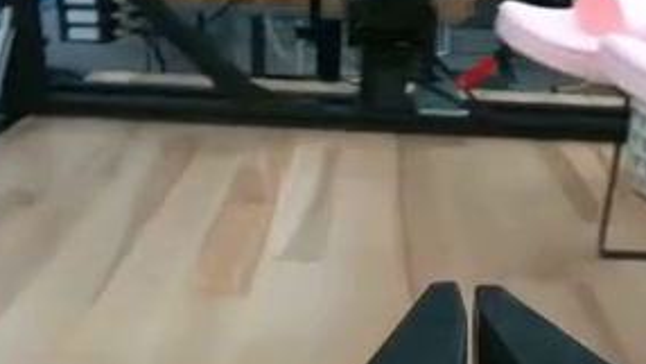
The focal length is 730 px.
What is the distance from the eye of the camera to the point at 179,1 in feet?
5.94

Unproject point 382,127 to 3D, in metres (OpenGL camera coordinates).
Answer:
(0.063, 0.055, -0.751)

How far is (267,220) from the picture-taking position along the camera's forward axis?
1.838 feet

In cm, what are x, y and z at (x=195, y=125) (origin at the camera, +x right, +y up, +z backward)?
(-12.5, 5.7, -76.4)

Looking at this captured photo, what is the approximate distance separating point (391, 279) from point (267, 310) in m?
0.09

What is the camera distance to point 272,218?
565mm

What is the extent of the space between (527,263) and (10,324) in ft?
1.06

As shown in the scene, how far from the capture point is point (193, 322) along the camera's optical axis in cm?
43.5

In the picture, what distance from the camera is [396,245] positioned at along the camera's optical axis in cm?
52.5

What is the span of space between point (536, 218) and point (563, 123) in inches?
8.51

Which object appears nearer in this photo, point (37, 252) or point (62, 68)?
point (37, 252)

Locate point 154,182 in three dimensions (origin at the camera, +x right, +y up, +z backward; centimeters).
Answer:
(-13.5, 0.0, -62.8)

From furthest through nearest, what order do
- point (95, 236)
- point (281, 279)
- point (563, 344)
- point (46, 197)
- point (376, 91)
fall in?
point (376, 91)
point (46, 197)
point (95, 236)
point (281, 279)
point (563, 344)

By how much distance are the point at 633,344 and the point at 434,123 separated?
0.38 metres

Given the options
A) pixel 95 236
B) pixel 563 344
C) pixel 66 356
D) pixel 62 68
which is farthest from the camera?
pixel 62 68

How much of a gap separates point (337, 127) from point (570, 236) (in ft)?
0.97

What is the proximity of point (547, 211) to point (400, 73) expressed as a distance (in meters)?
0.23

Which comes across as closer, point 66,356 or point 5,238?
point 66,356

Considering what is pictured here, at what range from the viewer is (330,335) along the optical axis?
0.42 metres

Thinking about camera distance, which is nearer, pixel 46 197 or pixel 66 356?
pixel 66 356

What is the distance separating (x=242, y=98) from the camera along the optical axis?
76.4 centimetres

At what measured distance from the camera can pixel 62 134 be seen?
73.4 centimetres

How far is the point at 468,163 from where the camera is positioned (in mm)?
680
